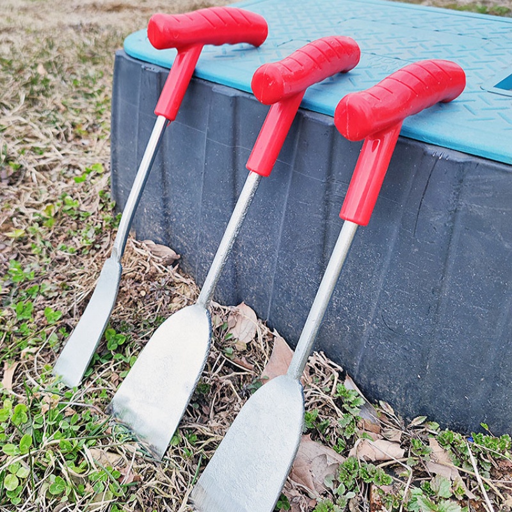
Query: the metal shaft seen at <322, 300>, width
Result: 1.0 cm
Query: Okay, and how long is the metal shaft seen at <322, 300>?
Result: 12.0 cm
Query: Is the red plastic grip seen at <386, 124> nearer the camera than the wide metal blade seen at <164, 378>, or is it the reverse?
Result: The red plastic grip
